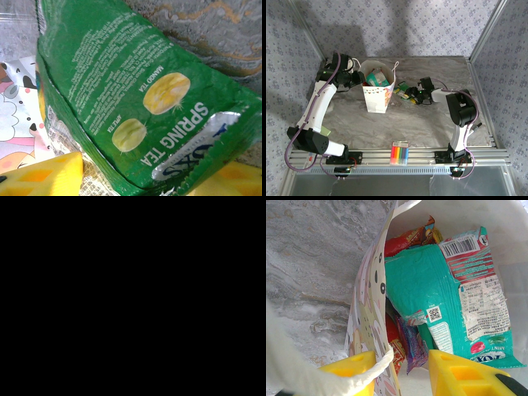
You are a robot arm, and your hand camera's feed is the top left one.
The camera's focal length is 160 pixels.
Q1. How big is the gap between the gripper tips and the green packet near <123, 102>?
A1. 4.6 centimeters

